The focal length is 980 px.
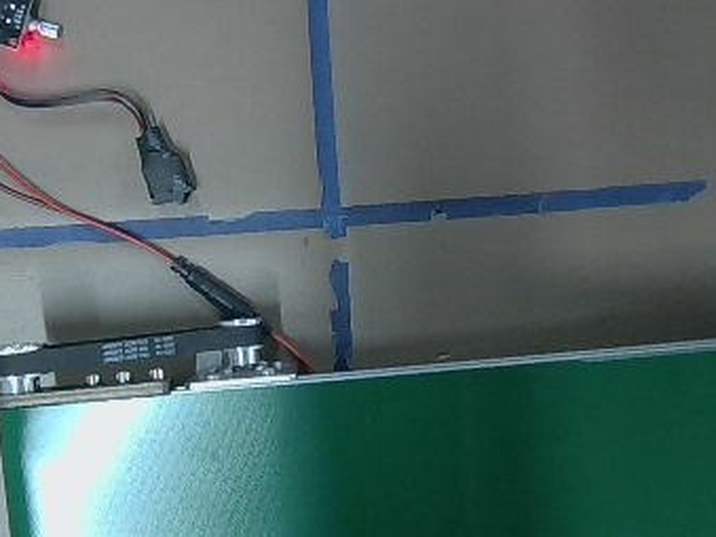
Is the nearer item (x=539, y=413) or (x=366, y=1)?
(x=539, y=413)

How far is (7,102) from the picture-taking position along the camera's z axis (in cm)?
48.3

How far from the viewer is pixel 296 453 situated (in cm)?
42.5

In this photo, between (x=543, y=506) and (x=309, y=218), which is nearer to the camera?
(x=543, y=506)

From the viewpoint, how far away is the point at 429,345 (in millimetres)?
500

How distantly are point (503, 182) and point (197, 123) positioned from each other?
0.16m

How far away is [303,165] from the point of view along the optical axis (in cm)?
49.4

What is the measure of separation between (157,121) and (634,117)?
9.32 inches

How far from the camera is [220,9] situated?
489 millimetres

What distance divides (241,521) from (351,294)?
13.1 cm

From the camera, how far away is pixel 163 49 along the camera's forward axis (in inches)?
19.20

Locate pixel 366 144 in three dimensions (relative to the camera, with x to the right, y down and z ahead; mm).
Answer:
(4, -61, 495)

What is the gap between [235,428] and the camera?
0.42 metres

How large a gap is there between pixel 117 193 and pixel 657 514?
29.5 cm

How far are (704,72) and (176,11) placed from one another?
0.26 m

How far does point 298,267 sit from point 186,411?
106mm

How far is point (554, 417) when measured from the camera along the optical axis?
1.417ft

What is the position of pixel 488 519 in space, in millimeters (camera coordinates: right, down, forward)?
(57, 110, 431)

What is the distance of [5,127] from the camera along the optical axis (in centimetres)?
48.3

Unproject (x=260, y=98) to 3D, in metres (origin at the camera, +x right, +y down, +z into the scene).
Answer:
(-0.049, -0.085, 0.491)

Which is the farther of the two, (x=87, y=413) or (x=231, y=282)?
(x=231, y=282)
